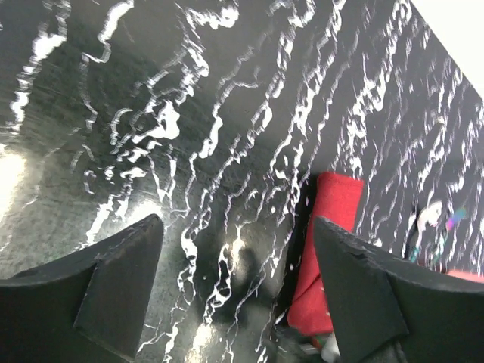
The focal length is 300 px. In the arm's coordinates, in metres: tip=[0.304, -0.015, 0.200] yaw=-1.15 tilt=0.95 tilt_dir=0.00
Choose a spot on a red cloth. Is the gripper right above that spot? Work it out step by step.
Red cloth: pixel (338, 194)
Spot straight below the gripper: (151, 196)
Error right in the picture ≈ 0.235 m
Error up in the picture ≈ -0.001 m
Picture right, in the arm's axes = (cos(yaw), sin(yaw)) = (cos(-1.15), sin(-1.15)) = (0.408, -0.913)
Picture up, in the arm's axes = (-sin(yaw), cos(yaw)) = (0.913, 0.408)
Move = error right × picture right + error up × picture up = 0.235 × (0.408, -0.913) + (-0.001) × (0.913, 0.408) = (0.095, -0.215) m
Goal = tip + move = (0.304, -0.015) + (0.095, -0.215) = (0.399, -0.230) m
Length of the move = √(0.095² + (-0.215)²) = 0.235 m
Lined up (within 0.02 m)? 0.235 ≥ 0.02, so no
